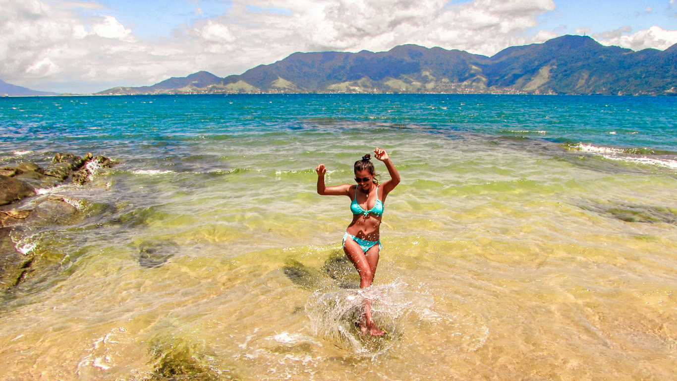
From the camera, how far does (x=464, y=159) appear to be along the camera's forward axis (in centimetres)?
1652

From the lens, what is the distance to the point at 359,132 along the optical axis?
28.1m

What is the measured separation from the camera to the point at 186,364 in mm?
4031

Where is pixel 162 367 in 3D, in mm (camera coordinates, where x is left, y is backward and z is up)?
(2015, -3969, -2032)

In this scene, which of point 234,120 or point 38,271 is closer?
point 38,271

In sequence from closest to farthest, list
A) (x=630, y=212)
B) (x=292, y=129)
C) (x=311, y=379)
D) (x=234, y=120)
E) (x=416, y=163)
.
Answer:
(x=311, y=379)
(x=630, y=212)
(x=416, y=163)
(x=292, y=129)
(x=234, y=120)

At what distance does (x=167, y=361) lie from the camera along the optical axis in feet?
13.4

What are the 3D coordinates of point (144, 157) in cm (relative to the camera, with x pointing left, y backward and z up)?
(1019, -1817, 173)

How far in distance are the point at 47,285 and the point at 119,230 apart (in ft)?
8.57

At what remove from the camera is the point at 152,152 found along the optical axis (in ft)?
64.1

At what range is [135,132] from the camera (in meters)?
29.1

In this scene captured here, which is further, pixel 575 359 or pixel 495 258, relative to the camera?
pixel 495 258

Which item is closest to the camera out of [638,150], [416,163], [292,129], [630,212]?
[630,212]

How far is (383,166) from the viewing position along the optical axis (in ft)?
51.8

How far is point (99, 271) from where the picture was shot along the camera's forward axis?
6535 mm

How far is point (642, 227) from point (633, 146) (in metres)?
16.8

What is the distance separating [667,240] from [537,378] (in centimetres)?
621

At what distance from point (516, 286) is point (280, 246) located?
470 centimetres

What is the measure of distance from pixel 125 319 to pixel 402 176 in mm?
10548

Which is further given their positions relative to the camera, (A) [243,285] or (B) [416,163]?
(B) [416,163]

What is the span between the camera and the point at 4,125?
33.6 m

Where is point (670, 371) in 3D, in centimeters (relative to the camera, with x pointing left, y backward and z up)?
(-364, -379, -199)

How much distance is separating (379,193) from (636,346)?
367 centimetres
